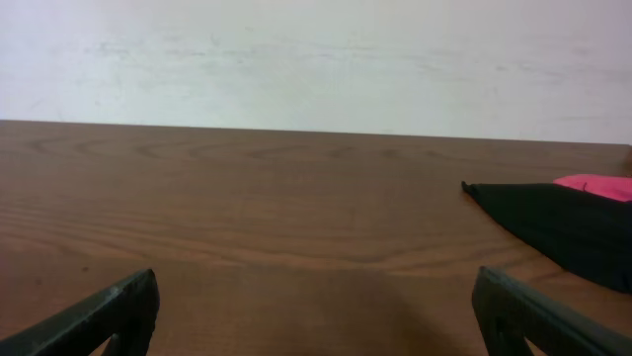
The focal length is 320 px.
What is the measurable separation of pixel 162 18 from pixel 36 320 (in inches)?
18.68

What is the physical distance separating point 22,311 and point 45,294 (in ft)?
0.06

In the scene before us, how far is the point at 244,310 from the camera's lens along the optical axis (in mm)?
280

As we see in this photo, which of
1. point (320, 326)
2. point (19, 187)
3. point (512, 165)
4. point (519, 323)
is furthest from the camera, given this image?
point (512, 165)

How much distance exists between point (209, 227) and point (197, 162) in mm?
170

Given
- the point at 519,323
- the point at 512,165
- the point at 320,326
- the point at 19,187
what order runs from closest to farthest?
the point at 519,323 → the point at 320,326 → the point at 19,187 → the point at 512,165

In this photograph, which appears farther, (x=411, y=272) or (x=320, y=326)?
(x=411, y=272)

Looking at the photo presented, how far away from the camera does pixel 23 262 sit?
32.2cm

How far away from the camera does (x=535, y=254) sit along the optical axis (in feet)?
1.13

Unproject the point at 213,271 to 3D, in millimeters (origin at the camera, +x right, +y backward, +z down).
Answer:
(-99, -317, 94)

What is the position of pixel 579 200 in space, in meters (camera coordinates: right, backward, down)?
(0.355, -0.423, 0.031)

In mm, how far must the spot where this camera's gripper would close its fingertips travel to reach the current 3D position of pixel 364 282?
229

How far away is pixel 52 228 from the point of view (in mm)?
365

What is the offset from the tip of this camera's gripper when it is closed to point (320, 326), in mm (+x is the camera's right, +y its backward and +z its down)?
(6, -173, 91)

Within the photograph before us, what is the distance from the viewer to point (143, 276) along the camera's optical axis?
0.09 metres

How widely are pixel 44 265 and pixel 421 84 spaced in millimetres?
579

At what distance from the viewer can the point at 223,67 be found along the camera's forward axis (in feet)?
1.88

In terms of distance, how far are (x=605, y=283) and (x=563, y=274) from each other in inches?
1.40

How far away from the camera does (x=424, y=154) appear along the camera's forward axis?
0.55m

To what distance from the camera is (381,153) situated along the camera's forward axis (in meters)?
0.54

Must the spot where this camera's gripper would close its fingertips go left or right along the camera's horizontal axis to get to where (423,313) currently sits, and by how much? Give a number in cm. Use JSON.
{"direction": "right", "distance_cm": 9.7}

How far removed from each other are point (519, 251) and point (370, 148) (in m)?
0.28

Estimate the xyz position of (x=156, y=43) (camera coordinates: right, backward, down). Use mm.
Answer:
(-275, -558, -234)

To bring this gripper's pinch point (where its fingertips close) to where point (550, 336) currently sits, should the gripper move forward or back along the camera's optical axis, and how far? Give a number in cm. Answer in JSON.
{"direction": "back", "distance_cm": 2.9}

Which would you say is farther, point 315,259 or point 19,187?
point 19,187

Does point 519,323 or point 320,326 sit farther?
point 320,326

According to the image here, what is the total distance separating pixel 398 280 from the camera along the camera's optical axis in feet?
1.02
